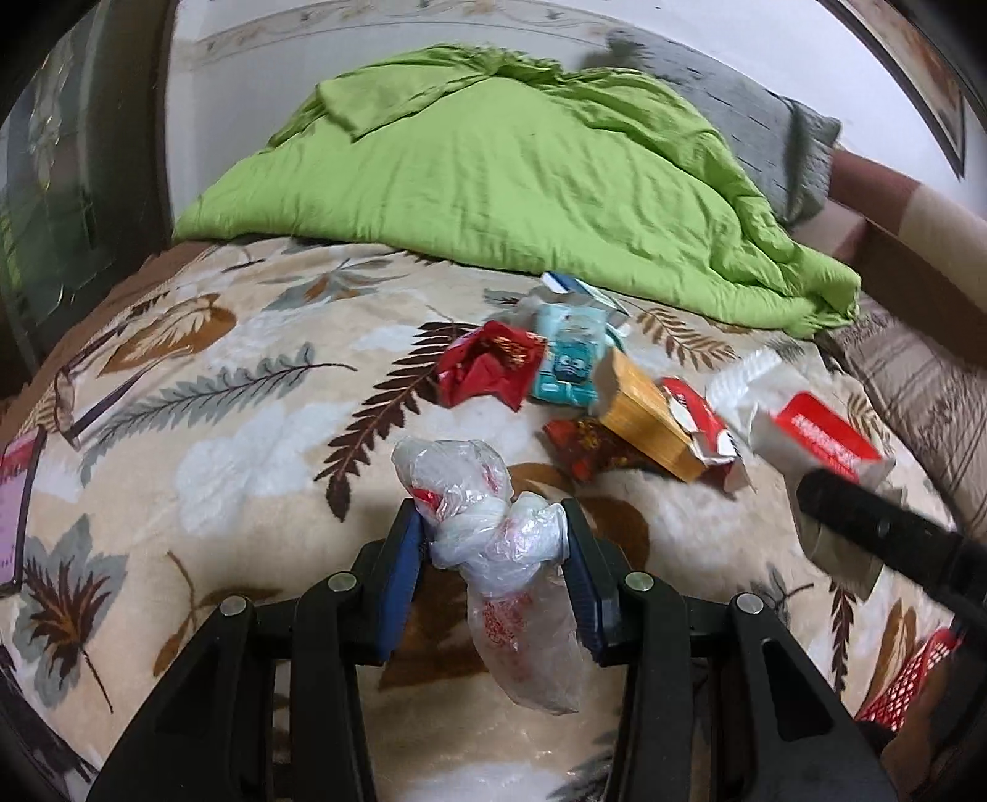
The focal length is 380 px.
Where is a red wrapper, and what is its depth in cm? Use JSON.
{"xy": [495, 360], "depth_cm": 27.2}
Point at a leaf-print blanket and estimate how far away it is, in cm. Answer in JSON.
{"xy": [224, 430], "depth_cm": 21.0}
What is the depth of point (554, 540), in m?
0.097
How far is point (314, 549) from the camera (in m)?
0.162
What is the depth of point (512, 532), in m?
0.095
